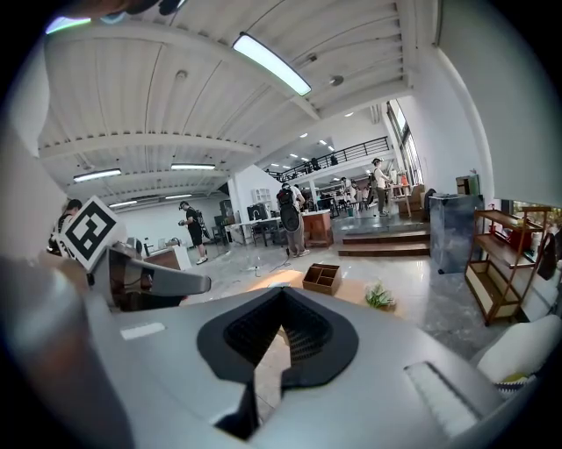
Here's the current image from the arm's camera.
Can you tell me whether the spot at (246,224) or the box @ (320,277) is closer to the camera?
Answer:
The box @ (320,277).
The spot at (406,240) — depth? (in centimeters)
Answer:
159.9 centimeters.
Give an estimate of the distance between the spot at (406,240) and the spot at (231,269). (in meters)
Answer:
3.124 meters.
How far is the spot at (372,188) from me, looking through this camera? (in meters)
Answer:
3.080 meters.
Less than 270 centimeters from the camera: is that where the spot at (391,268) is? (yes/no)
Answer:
Yes.
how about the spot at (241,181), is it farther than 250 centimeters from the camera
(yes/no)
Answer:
Yes.
